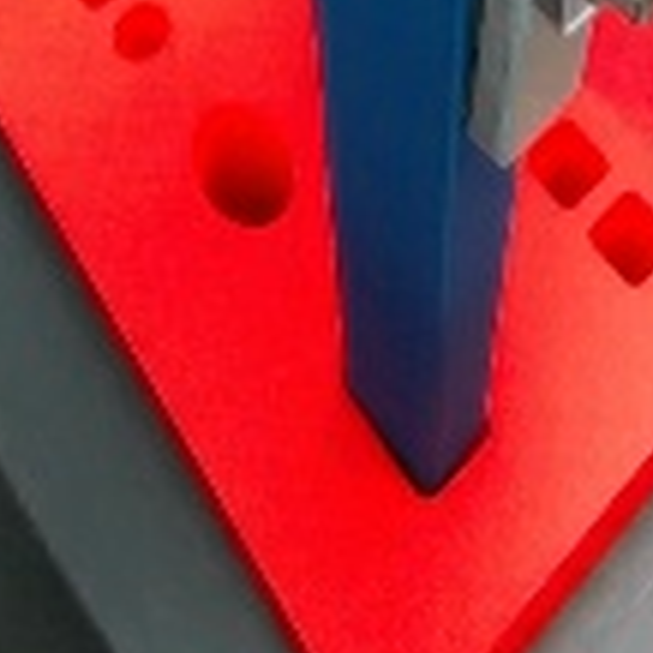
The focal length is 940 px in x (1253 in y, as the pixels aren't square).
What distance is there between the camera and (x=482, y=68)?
13.6 centimetres

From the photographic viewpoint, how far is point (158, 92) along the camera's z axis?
288mm

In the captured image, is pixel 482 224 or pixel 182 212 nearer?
pixel 482 224

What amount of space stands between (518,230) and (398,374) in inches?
2.48

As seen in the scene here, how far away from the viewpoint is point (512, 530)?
0.230m

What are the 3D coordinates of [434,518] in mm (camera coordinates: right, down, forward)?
(26, 35, 232)

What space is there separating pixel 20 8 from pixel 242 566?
15.2 centimetres

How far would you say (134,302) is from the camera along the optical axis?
26.1cm

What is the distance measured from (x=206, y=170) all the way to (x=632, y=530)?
15.1 cm

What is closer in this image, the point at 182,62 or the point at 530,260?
the point at 530,260

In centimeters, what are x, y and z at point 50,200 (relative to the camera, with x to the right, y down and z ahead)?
(-8.0, -2.8, 27.6)

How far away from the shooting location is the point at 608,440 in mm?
236

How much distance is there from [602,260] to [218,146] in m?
0.118

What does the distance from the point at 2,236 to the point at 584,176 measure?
0.199 metres

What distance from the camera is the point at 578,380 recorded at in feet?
0.795

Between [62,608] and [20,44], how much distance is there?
5.17 inches

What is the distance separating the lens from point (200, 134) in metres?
0.283

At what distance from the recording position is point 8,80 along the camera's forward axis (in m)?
0.294

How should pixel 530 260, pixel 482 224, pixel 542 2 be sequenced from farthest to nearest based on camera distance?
1. pixel 530 260
2. pixel 482 224
3. pixel 542 2

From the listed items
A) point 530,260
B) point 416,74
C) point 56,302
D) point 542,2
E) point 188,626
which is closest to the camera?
point 542,2

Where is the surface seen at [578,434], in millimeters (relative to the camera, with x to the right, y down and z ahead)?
(64, 20, 237)

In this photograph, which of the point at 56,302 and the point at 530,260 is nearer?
the point at 530,260

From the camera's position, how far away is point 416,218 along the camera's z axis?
0.565 feet
